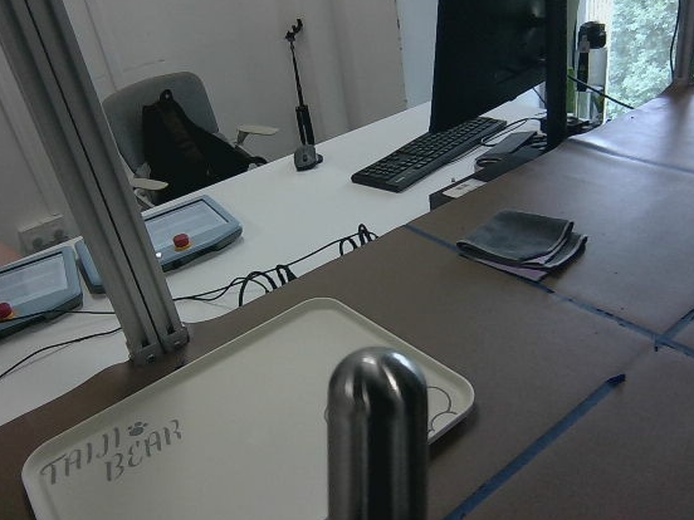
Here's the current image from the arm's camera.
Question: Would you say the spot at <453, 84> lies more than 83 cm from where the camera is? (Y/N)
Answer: Y

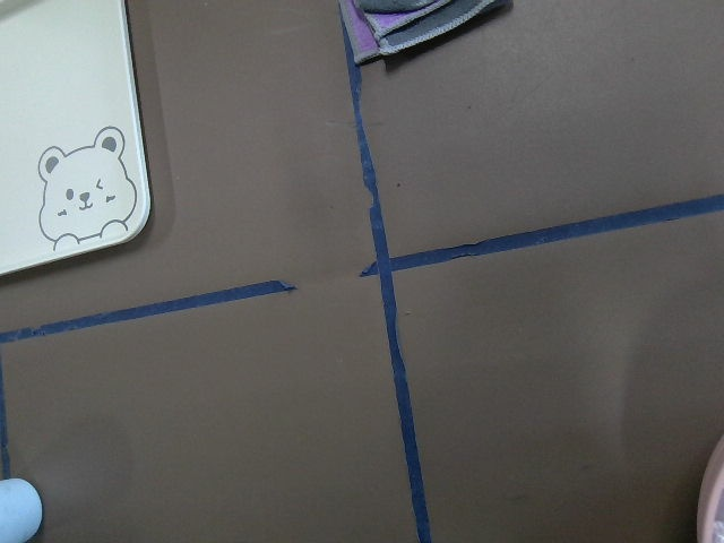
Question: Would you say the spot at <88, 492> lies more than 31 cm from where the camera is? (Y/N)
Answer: Y

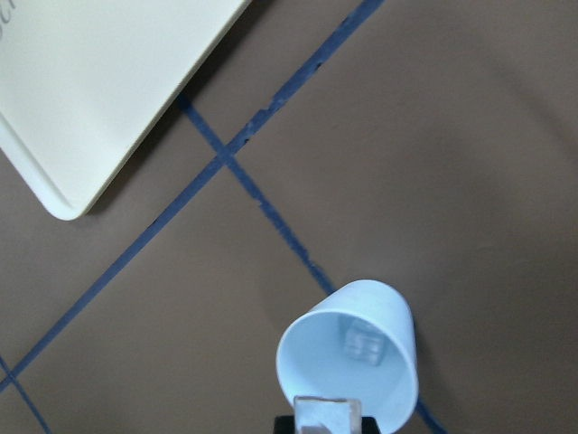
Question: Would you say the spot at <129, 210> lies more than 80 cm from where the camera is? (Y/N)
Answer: N

